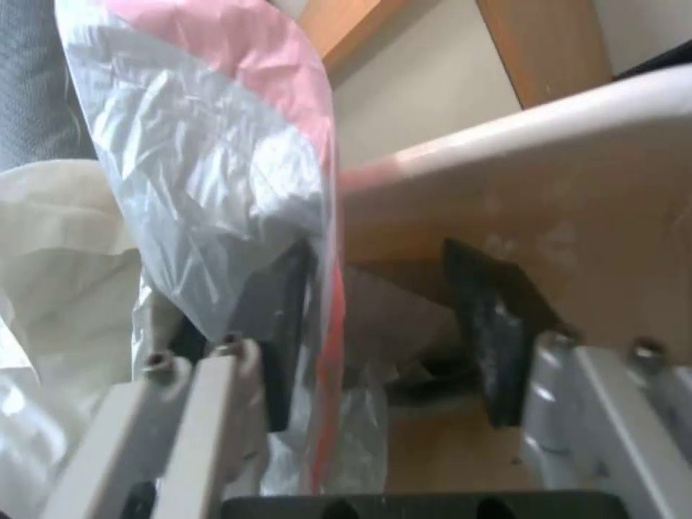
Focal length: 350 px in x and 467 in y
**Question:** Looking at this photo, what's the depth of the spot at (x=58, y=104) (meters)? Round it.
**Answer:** Depth: 0.54 m.

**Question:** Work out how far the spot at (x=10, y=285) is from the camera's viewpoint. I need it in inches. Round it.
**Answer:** 13 in from the camera.

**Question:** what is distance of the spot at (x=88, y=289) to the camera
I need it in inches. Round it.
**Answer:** Roughly 16 in from the viewpoint.

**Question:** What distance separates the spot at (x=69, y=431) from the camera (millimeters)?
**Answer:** The depth is 387 mm.

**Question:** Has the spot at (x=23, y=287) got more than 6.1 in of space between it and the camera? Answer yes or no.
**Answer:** yes

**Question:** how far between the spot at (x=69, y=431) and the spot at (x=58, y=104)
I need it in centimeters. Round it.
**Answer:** Looks like 39 cm.

